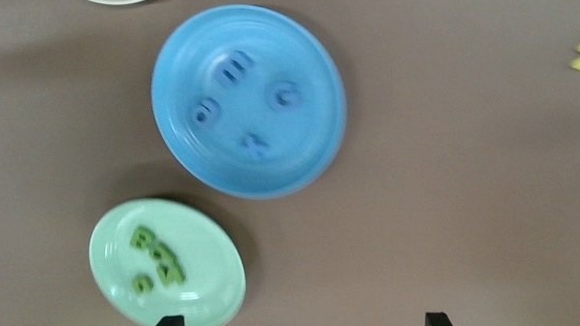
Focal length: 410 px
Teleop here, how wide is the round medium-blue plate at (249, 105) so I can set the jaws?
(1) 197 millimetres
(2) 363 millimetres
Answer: (1)
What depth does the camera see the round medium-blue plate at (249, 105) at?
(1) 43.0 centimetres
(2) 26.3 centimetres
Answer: (1)
